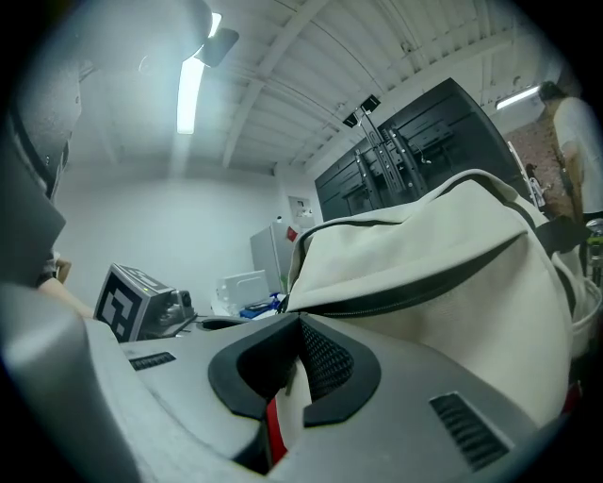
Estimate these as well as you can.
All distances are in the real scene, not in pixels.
1. Quick check: how far is the point at (241, 275) from the point at (301, 187)?
7.4 feet
2. Kindly provide the distance between the point at (293, 183) and the point at (179, 182).
6.3 feet
3. Is the point at (288, 173) set back farther from the camera than the point at (378, 115)? Yes or no?
yes
